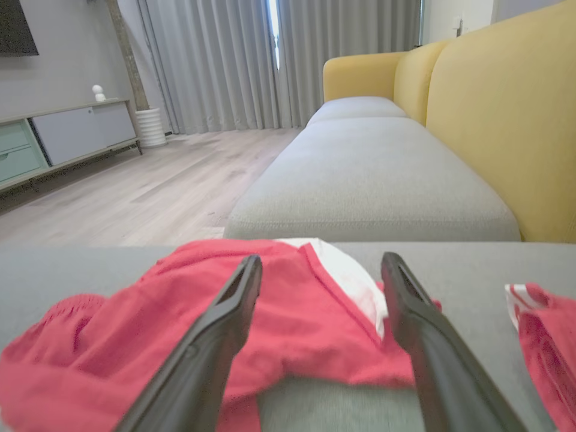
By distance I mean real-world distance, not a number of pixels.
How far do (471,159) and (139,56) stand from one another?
3.65m

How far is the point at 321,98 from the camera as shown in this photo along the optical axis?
3.46 m

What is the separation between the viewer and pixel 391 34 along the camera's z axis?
305.8 centimetres

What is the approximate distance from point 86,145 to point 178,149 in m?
0.82

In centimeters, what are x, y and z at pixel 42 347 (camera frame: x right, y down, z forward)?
(-17.3, 9.2, 21.2)

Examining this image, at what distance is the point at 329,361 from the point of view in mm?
189

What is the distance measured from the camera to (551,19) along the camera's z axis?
494mm

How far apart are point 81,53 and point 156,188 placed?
1701 mm

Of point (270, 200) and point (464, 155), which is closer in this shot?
point (270, 200)

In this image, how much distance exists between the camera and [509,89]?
585mm

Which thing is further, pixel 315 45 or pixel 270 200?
pixel 315 45

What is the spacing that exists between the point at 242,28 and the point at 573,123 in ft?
11.82

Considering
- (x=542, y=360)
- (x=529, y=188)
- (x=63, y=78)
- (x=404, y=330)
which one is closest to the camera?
(x=404, y=330)

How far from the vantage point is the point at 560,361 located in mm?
142

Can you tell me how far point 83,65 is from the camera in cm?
275.3

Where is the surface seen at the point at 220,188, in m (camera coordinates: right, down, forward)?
(-0.395, -0.158, 1.822)

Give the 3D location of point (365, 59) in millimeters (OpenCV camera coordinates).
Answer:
(636, -1287, 2468)

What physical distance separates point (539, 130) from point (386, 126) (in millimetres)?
697

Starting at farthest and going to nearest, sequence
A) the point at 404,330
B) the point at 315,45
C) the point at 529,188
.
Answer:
the point at 315,45 → the point at 529,188 → the point at 404,330

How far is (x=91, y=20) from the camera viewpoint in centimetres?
284.7

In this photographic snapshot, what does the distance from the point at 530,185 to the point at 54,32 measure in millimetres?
3334

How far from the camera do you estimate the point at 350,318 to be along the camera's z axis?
0.23m

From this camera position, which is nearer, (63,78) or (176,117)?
(63,78)
